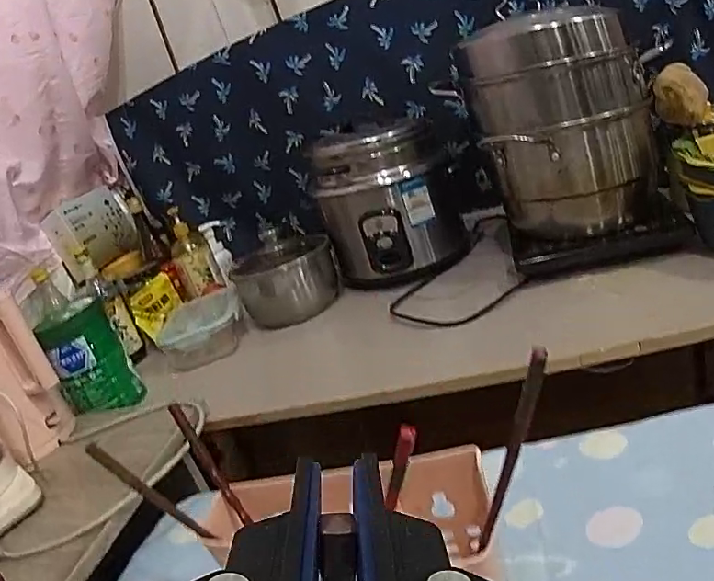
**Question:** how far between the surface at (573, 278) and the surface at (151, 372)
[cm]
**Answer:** about 73.4 cm

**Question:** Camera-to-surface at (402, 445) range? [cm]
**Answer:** about 27.2 cm

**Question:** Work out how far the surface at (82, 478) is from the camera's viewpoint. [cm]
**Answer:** about 63.5 cm

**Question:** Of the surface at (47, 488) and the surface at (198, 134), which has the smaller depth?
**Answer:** the surface at (47, 488)

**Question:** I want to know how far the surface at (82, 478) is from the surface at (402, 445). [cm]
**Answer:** about 54.3 cm

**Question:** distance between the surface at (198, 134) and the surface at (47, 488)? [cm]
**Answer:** about 85.0 cm

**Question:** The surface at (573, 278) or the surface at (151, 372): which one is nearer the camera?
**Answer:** the surface at (573, 278)

